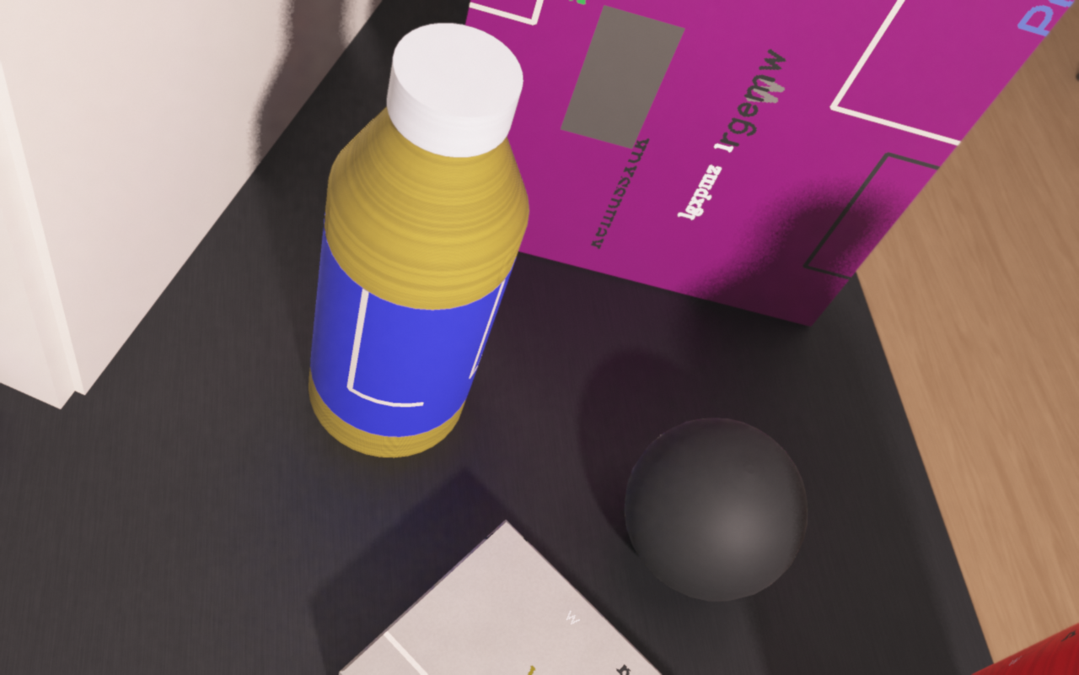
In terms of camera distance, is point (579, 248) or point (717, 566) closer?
point (717, 566)

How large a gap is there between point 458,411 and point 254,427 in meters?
0.066

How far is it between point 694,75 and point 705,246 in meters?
0.081

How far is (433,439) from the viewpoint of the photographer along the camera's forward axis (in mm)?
346

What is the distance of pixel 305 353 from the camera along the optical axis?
35.9 centimetres

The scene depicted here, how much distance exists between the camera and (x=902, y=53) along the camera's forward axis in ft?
1.006

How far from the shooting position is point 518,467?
13.97 inches

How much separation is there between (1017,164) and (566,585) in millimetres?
1674

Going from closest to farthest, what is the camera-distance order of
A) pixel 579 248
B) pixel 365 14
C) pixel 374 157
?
pixel 374 157
pixel 579 248
pixel 365 14

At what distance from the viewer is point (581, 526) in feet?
1.142

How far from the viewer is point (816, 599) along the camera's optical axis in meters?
0.354

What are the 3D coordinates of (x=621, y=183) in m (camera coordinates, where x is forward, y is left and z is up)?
(0.366, -0.029, 0.054)

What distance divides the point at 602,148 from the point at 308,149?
0.406 feet

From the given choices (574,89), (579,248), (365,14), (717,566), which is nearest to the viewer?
(717,566)

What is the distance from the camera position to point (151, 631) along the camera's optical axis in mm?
299

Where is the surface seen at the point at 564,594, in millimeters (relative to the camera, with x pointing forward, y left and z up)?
(302, -7, -74)

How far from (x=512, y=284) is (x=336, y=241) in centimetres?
13.2

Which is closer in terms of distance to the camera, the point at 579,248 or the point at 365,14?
the point at 579,248

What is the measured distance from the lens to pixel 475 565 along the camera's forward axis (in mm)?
301

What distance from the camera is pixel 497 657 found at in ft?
0.945

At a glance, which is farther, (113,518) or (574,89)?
(574,89)

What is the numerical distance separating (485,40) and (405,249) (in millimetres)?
54

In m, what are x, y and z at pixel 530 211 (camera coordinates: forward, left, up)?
(0.384, 0.003, 0.046)
